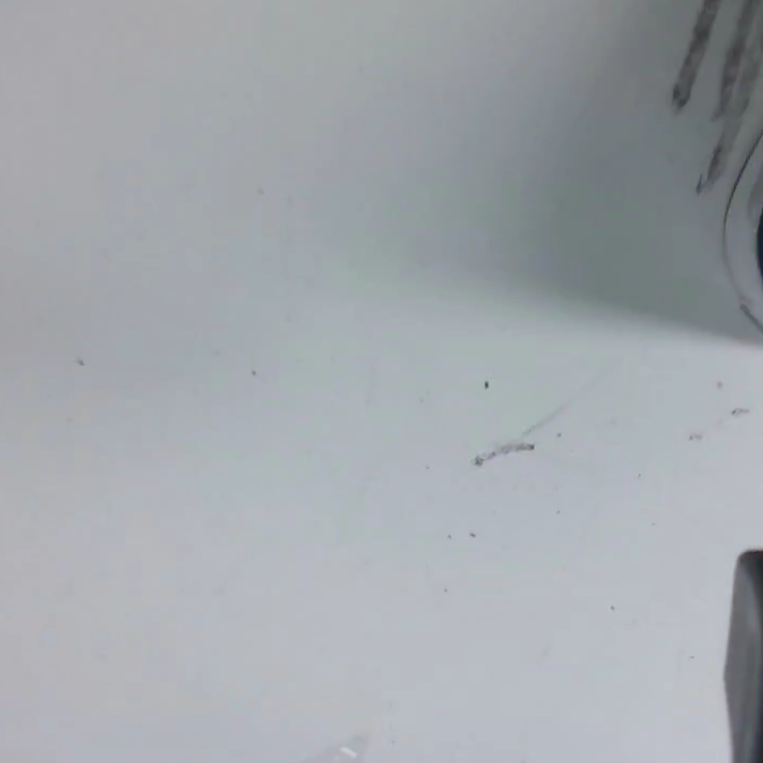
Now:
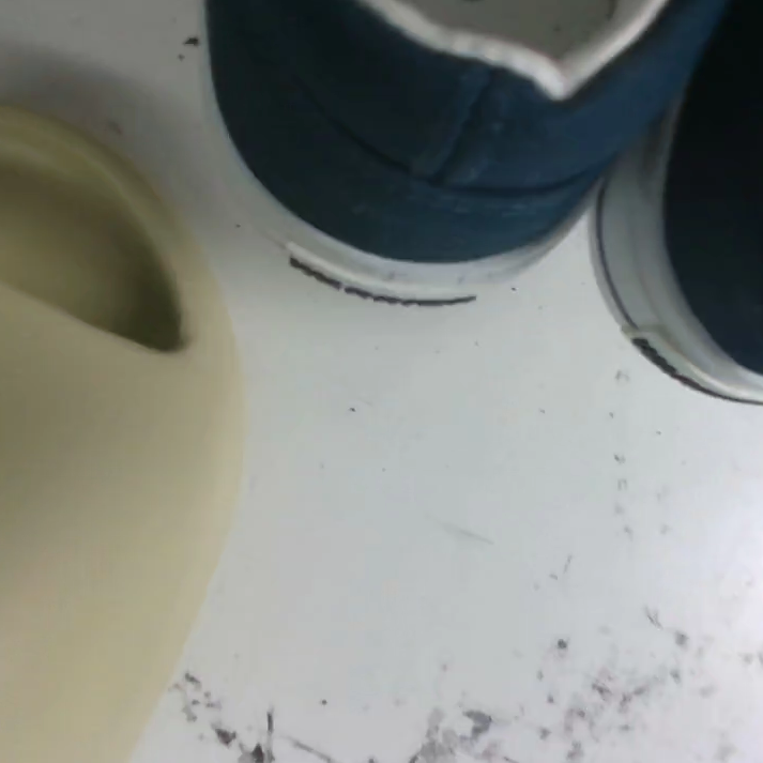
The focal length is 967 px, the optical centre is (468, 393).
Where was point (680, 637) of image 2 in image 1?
out of view
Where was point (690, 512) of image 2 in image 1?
out of view
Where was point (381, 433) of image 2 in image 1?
out of view
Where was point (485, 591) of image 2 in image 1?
out of view
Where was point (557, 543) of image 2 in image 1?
out of view
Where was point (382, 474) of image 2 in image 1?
out of view
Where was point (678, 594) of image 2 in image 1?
out of view
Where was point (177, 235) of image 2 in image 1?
out of view
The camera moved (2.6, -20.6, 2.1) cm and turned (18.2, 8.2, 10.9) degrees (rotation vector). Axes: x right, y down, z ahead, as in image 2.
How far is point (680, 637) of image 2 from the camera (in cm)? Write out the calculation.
Match in image 1: out of view, so can't triangulate
Depth ≈ 25.9 cm
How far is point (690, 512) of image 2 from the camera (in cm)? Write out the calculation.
Match in image 1: out of view, so can't triangulate
Depth ≈ 25.9 cm
